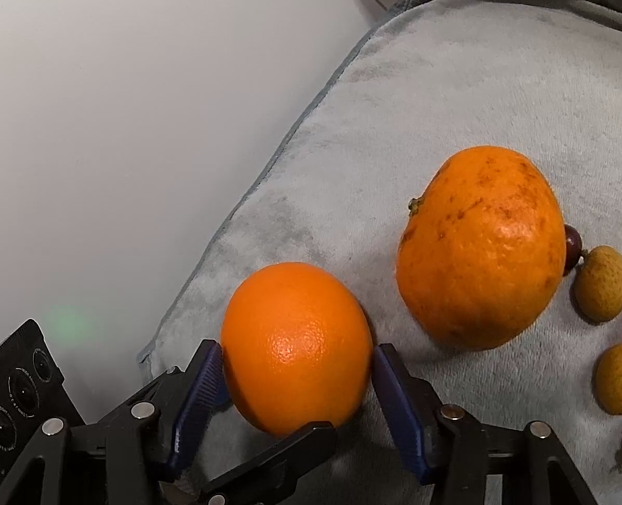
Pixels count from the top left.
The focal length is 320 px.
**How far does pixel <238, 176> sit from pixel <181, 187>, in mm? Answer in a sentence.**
The vector from pixel <181, 187> to pixel <238, 176> has a length of 48 mm.

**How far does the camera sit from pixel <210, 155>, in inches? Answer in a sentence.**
The estimated depth of pixel <210, 155> from the camera is 8.8 in.

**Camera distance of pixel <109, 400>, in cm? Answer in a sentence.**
From the viewpoint of this photo, pixel <109, 400> is 25.4 cm away.

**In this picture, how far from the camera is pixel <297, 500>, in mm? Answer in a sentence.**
From the viewpoint of this photo, pixel <297, 500> is 126 mm away.

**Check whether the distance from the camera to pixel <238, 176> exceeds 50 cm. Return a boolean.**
false

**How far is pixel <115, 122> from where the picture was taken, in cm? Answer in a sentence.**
The distance from the camera to pixel <115, 122> is 16.9 cm.

